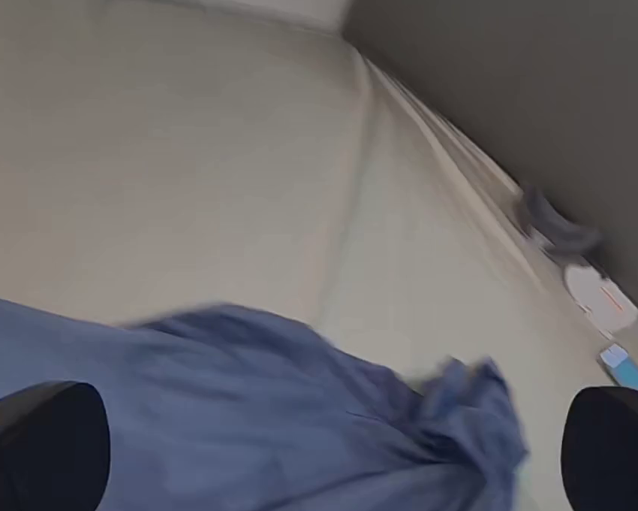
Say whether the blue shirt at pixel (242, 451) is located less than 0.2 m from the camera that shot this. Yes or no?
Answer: No.
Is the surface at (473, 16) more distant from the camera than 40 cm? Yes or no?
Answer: Yes.
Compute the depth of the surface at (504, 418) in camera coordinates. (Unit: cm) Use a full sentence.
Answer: From the viewpoint of this photo, the surface at (504, 418) is 38.5 cm away.
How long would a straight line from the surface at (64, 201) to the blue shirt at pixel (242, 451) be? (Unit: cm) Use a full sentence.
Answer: The 3D distance between the surface at (64, 201) and the blue shirt at pixel (242, 451) comes to 34.6 cm.
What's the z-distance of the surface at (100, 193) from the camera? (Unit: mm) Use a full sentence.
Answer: From the lens, the surface at (100, 193) is about 484 mm away.
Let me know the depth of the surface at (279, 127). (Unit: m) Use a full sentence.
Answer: The z-distance from the camera to the surface at (279, 127) is 0.757 m.
